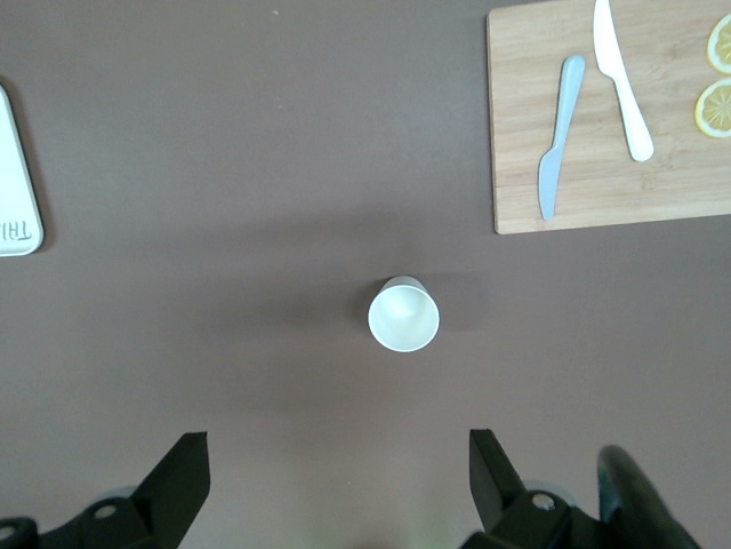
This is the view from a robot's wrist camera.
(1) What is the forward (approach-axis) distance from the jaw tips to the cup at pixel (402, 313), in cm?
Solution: The cup at pixel (402, 313) is 37.3 centimetres ahead.
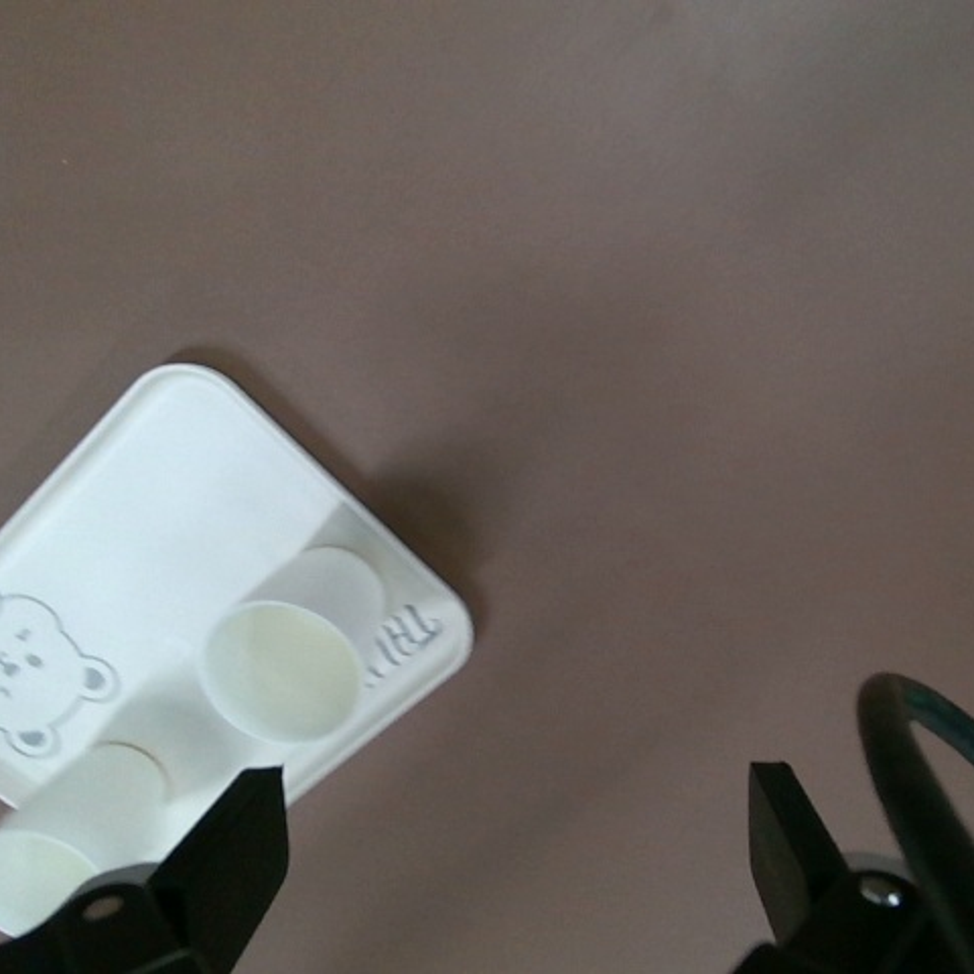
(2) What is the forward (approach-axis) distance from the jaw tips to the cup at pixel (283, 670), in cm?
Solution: The cup at pixel (283, 670) is 21.2 centimetres ahead.
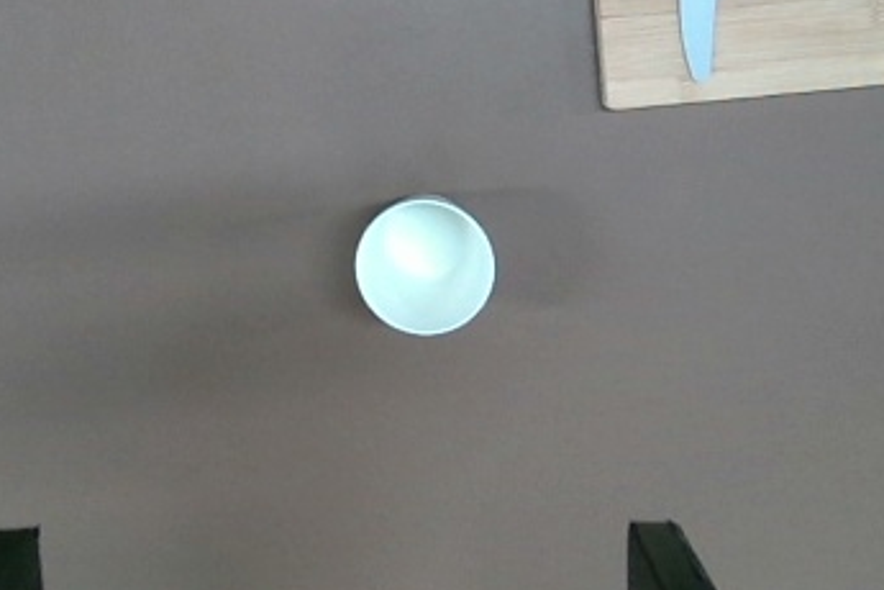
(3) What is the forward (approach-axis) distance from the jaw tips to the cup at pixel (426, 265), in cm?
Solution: The cup at pixel (426, 265) is 43.6 centimetres ahead.
